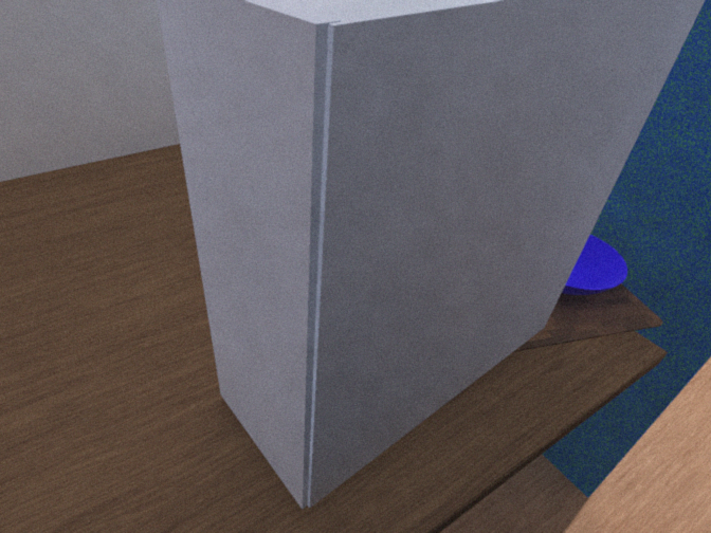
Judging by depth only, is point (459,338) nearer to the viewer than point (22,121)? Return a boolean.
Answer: true
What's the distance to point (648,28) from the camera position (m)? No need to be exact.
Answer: 0.38 m
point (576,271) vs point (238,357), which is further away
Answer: point (576,271)
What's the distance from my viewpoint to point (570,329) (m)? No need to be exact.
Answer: 0.68 m
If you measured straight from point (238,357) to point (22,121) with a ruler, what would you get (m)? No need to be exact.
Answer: 0.76 m
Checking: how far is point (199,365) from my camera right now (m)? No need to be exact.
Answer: 0.57 m
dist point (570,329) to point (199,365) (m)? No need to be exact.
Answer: 0.51 m
